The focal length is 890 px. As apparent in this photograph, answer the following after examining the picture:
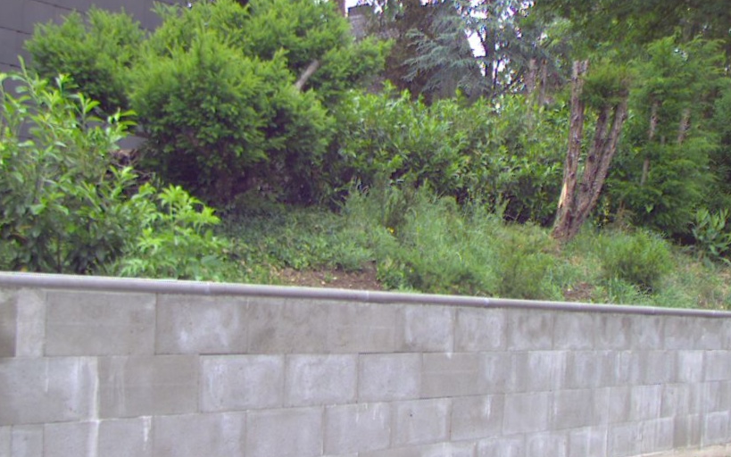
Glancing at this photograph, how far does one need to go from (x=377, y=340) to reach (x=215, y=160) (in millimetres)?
2431

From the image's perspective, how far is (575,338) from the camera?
5964mm

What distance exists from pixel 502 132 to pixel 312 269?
5394 millimetres

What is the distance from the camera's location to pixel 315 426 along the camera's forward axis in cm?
430

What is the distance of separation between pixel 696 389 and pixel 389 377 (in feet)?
11.6

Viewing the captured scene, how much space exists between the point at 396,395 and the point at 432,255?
3.10m

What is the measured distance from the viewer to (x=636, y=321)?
652cm

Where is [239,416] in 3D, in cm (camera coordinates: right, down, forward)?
(-58, 83, 401)

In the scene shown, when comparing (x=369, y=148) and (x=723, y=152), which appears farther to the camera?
(x=723, y=152)

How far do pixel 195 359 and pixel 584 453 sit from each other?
323 cm

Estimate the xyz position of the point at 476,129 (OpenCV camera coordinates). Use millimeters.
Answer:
(1359, -1160, 11301)

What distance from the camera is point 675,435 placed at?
6944 millimetres

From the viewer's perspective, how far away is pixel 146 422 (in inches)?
144

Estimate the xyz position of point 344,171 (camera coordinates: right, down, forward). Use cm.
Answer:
(-24, -57, 953)

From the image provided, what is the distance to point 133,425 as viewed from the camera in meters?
3.59

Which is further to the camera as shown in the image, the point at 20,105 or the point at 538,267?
the point at 538,267

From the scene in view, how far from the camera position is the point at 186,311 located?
3807mm

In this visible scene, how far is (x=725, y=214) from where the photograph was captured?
527 inches

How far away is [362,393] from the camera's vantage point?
14.9 feet

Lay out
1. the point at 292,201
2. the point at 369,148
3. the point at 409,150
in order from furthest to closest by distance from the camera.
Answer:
1. the point at 409,150
2. the point at 369,148
3. the point at 292,201

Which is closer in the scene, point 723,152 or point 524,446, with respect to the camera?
point 524,446

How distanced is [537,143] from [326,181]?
395 cm

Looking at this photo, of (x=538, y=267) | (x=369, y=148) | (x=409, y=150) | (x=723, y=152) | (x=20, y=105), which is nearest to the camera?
(x=20, y=105)
